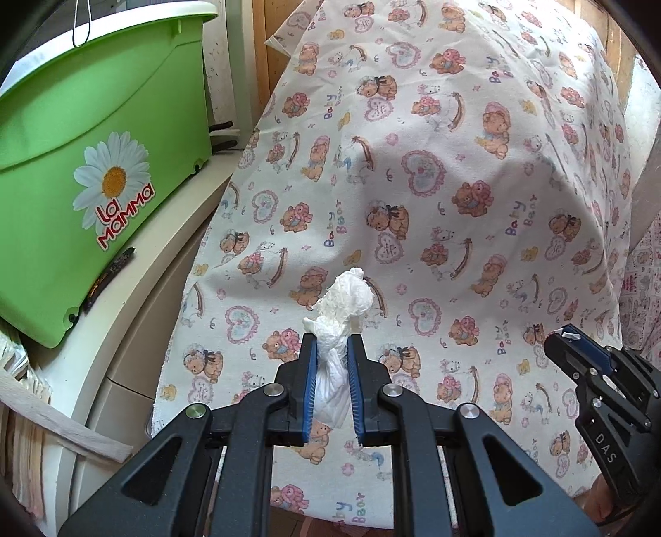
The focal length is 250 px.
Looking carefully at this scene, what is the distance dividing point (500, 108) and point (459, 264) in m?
0.138

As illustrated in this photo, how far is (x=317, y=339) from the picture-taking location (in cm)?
11.6

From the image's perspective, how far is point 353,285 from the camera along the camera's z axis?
0.404 feet

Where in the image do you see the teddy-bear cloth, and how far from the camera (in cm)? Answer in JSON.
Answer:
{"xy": [413, 186], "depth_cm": 17.6}

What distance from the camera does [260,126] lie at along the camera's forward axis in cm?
24.9

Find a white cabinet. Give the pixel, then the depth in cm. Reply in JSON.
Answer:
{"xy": [136, 314], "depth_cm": 22.7}

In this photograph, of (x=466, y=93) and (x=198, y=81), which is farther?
(x=198, y=81)

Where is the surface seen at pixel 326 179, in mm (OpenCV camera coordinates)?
(-2, -85, 212)

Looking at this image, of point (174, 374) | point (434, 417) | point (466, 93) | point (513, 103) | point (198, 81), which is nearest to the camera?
point (434, 417)

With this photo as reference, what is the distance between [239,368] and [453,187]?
21.8 cm

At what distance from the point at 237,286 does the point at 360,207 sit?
0.413 ft

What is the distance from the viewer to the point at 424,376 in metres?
0.187

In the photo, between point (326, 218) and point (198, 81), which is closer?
point (326, 218)

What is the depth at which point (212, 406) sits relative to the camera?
16.7 cm

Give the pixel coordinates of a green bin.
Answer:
[83, 165]

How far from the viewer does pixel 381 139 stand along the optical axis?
0.169m

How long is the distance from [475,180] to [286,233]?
0.546 ft

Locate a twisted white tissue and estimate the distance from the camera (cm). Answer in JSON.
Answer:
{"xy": [341, 322], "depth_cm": 11.8}

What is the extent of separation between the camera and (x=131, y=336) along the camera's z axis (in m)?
0.218

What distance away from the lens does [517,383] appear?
6.87 inches

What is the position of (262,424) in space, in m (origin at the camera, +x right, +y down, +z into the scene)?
(-0.019, 0.042, 0.061)
